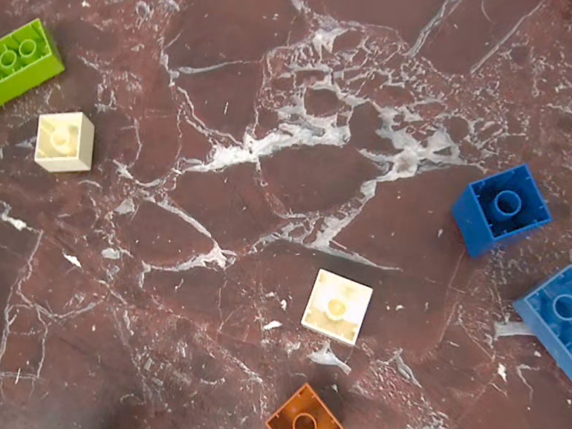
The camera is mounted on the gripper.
- is the small cream brick @ (65, 129) less than 6 cm across
- Yes
- Please state whether the small cream brick @ (65, 129) is down or up from the green top brick @ (17, 62) in the image frame.
- Down
- which direction does the small cream brick @ (65, 129) have to move sideways to be centered in the pic?
- Right
